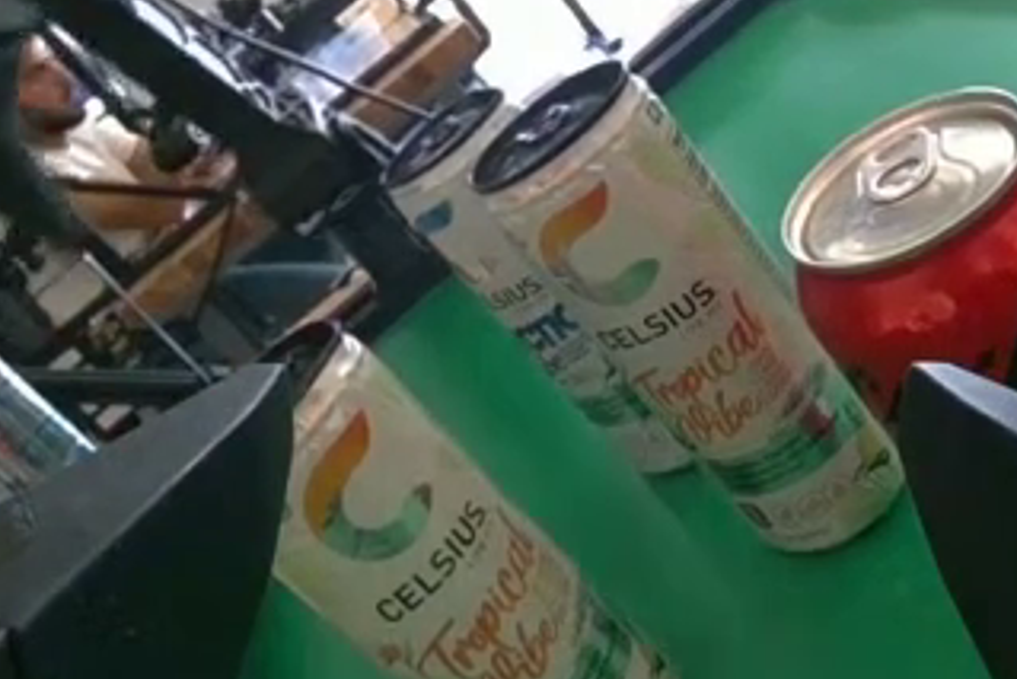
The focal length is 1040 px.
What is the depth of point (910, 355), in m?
0.197
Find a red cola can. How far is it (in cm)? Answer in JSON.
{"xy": [964, 247], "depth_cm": 19.2}
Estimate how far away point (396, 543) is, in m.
0.245
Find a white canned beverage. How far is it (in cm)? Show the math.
Location: (412, 553)
Opposite edges: (374, 658), (520, 517)
Apparent span = sqrt((520 - 374)^2 + (658 - 517)^2) = 203 px
True span ≈ 5.1 cm
Depth = focal length * true span / apparent span = 1040 * 5.1 / 203 = 26.1 cm
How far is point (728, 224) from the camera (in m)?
0.292
